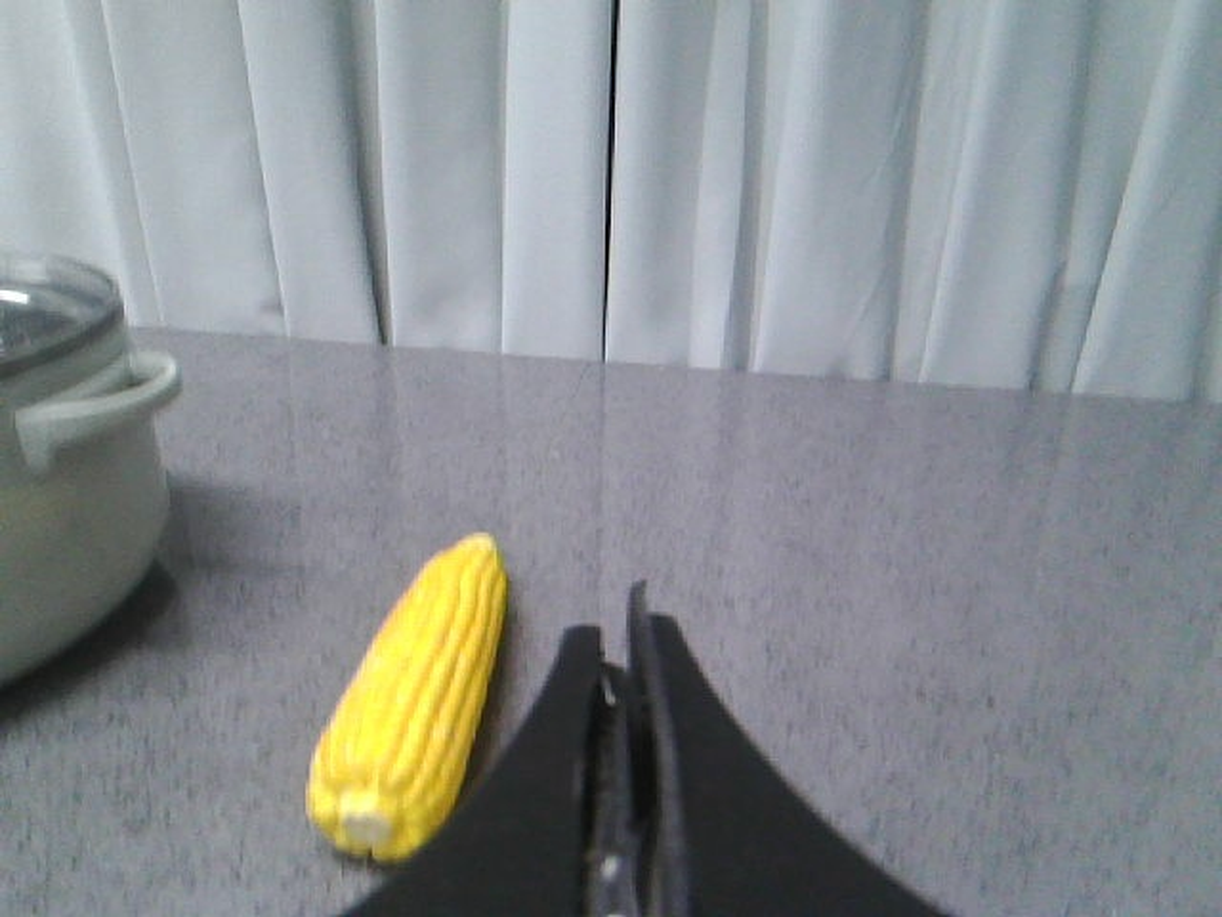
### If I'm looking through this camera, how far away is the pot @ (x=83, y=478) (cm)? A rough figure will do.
~38 centimeters.

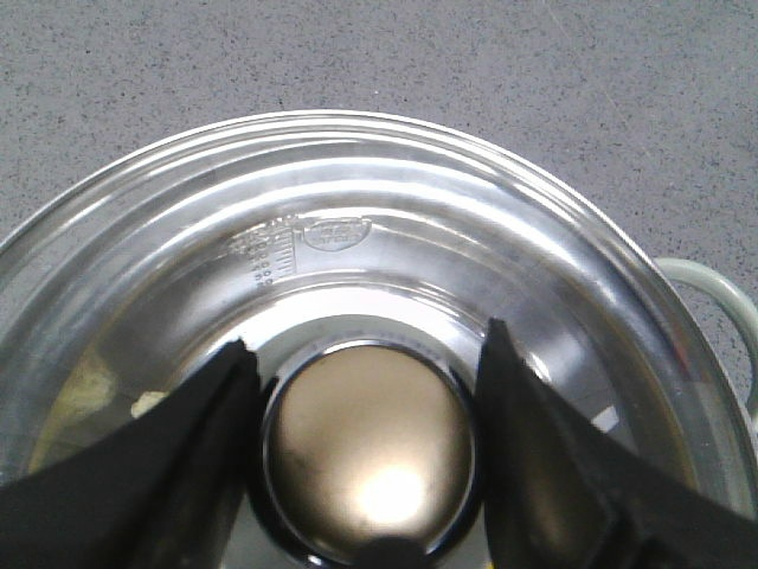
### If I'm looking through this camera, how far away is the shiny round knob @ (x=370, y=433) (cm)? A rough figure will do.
~10 centimeters.

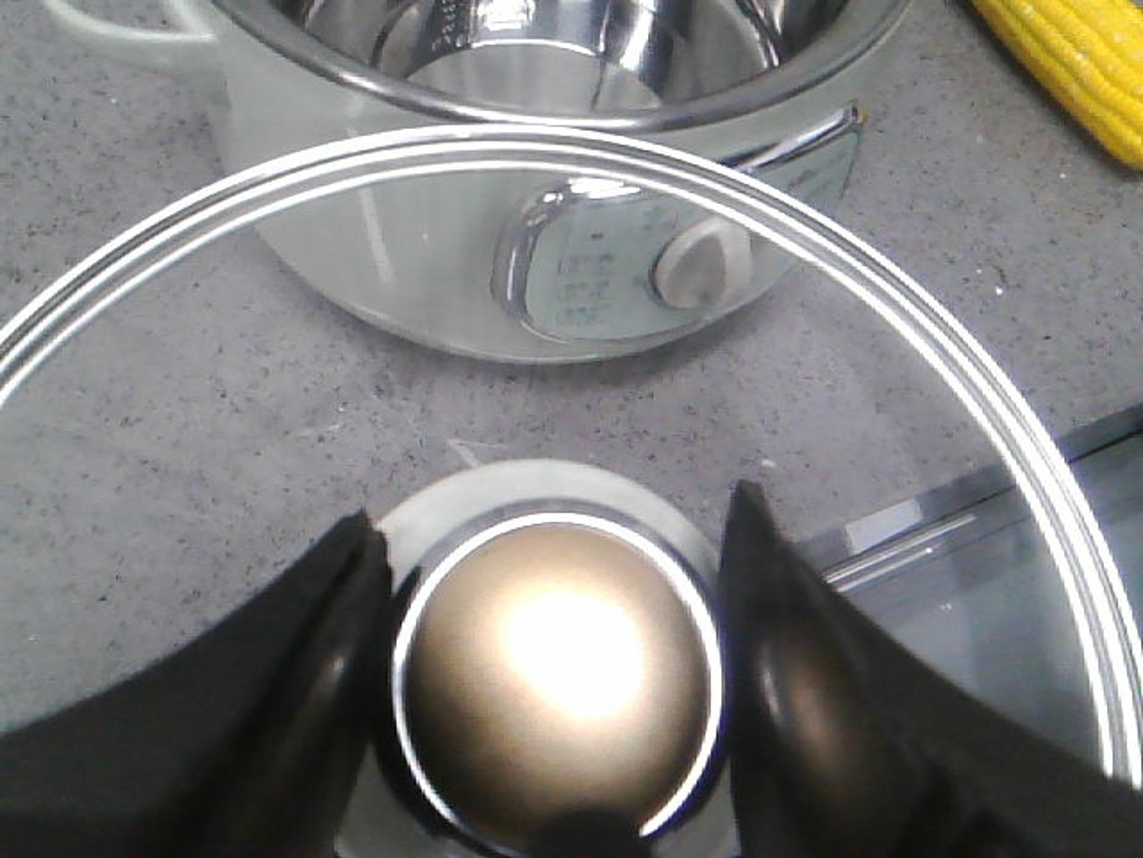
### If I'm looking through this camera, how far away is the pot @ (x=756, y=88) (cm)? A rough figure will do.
~23 centimeters.

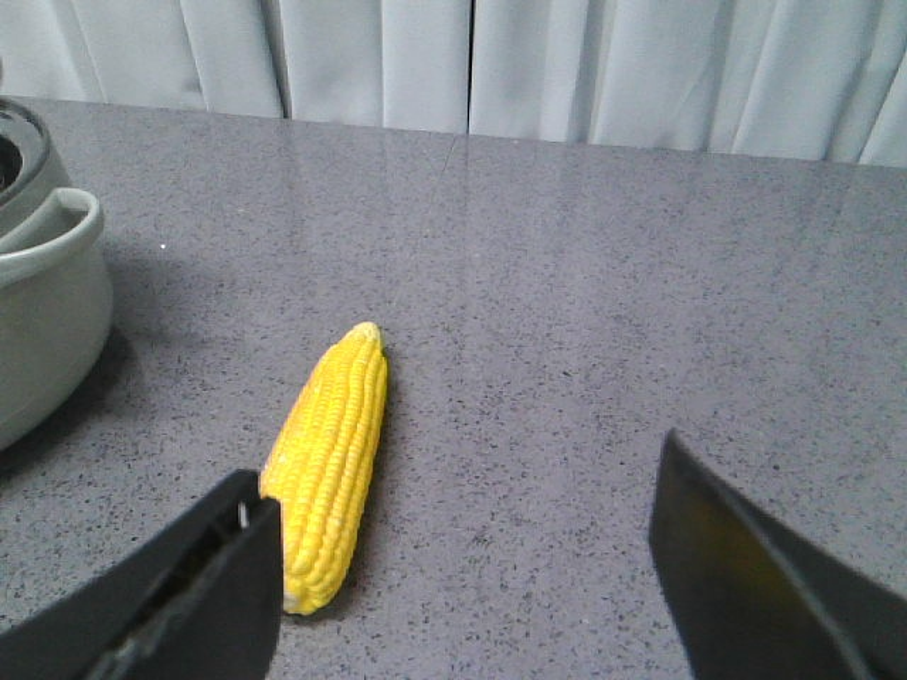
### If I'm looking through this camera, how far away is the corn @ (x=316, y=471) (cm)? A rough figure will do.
~31 centimeters.

